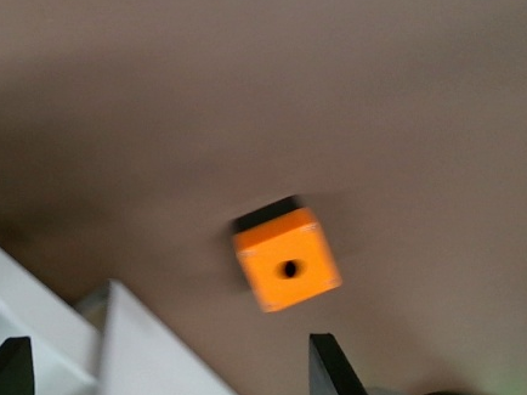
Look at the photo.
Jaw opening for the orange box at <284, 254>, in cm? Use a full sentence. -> Edge to edge, the orange box at <284, 254> spans 8.0 cm.
